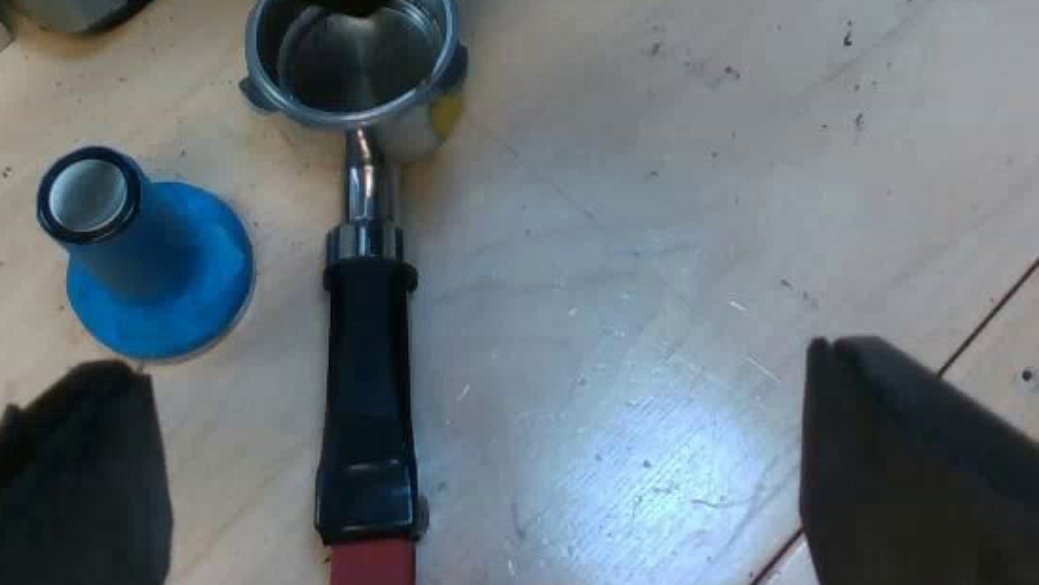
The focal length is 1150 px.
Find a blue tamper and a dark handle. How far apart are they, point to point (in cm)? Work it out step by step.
Blue tamper: at (158, 249), depth ≈ 28.5 cm
Dark handle: at (369, 471), depth ≈ 28.3 cm
Offset in the image plane ≈ 7.6 cm
Depth offset = 28.5 - 28.3 = 0.2 cm
Distance = √(offset in the image plane² + depth offset²) = √(7.6² + 0.2²) = 7.6 cm
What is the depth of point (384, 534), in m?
0.280
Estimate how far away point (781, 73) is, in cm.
34.8
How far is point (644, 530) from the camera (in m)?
0.302
